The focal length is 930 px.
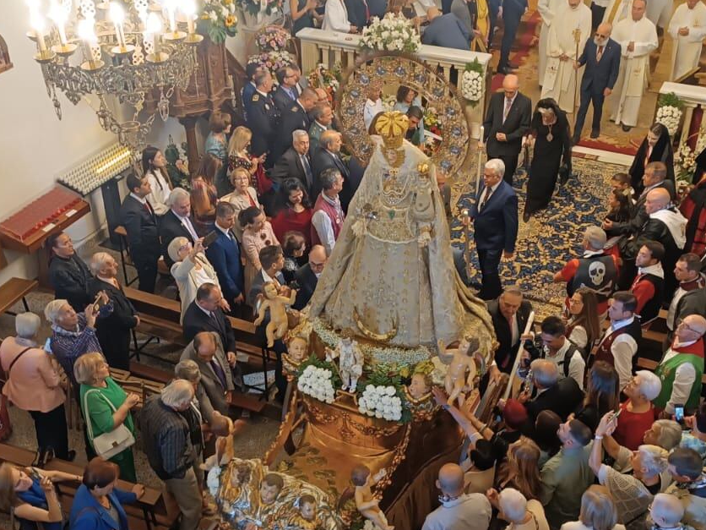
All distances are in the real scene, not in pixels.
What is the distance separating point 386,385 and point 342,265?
0.88m

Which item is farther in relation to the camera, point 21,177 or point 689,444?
point 21,177

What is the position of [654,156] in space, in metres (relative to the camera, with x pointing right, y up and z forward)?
(3.09, 1.10, 9.63)

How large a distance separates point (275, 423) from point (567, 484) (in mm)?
3040

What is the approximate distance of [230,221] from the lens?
8279 mm

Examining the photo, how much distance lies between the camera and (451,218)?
29.1 ft

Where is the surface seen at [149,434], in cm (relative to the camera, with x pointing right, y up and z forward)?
(-141, -117, 638)

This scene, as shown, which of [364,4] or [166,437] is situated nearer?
[166,437]

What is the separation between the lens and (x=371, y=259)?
20.1 ft

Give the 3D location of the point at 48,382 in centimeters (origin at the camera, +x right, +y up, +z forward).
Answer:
(-233, -90, 708)

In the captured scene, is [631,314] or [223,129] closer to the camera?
[631,314]

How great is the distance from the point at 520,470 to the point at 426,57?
747cm

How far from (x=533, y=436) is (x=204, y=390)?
2427mm

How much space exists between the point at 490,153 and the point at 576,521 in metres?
6.44

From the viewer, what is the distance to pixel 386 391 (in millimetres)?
6324

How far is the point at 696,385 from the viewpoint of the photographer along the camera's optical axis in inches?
264

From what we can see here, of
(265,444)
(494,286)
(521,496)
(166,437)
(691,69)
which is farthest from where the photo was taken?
(691,69)

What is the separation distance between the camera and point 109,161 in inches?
429

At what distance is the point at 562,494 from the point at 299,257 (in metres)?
3.62

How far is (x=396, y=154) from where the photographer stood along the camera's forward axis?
5.71 meters

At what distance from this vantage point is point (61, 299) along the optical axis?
754cm

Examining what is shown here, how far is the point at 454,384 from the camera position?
6.23 m

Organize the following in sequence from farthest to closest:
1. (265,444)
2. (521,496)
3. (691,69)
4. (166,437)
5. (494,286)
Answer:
(691,69)
(494,286)
(265,444)
(166,437)
(521,496)
